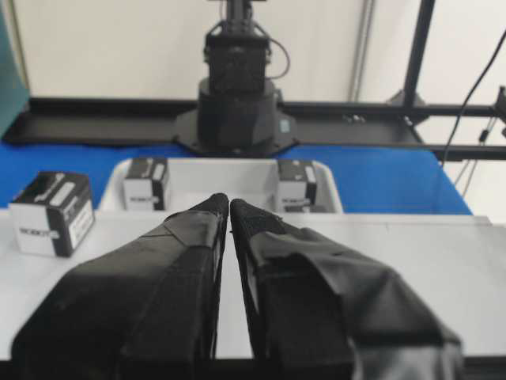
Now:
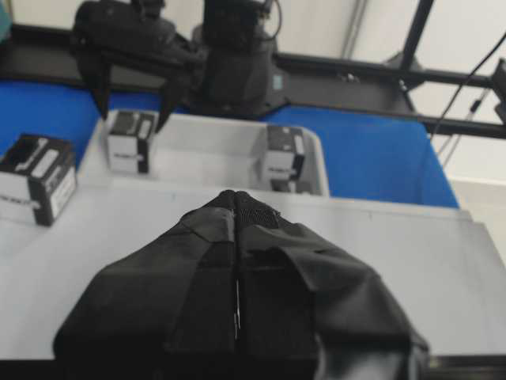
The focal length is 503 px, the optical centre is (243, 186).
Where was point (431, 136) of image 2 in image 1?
[442, 163]
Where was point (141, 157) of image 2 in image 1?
[156, 199]
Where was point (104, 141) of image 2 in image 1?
[121, 186]
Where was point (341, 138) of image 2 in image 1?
[352, 169]
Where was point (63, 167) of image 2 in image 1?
[80, 198]
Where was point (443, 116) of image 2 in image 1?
[450, 143]
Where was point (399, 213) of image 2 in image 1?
[416, 223]
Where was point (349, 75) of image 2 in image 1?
[355, 116]
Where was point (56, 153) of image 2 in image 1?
[73, 184]
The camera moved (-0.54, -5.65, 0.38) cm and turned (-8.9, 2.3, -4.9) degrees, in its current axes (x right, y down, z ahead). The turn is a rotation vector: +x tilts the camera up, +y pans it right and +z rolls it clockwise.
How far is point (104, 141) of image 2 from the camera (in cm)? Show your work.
In image 1: (121, 186)
Lens distortion: small
Corrected for the turn = (121, 186) rotated by (8.9, -2.3, 4.9) degrees = (101, 95)
Parallax in y = 95 - 141 = -46 px
Pixels from centre = 95 - 186 = -91 px
Depth = (focal length * move down - pixels from centre * move ahead) / parallax = (503 * (-5.65) - (-91) * 0.38) / (-46) = (-2841.95 - (-34.58)) / (-46) = -2807.37 / (-46) = 61.0 cm
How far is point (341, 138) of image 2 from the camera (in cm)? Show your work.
In image 1: (352, 169)
Lens distortion: small
Corrected for the turn = (352, 169) rotated by (8.9, -2.3, 4.9) degrees = (337, 99)
Parallax in y = 99 - 138 = -39 px
Pixels from centre = 99 - 186 = -87 px
Depth = (focal length * move down - pixels from centre * move ahead) / parallax = (503 * (-5.65) - (-87) * 0.38) / (-39) = (-2841.95 - (-33.06)) / (-39) = -2808.89 / (-39) = 72.0 cm
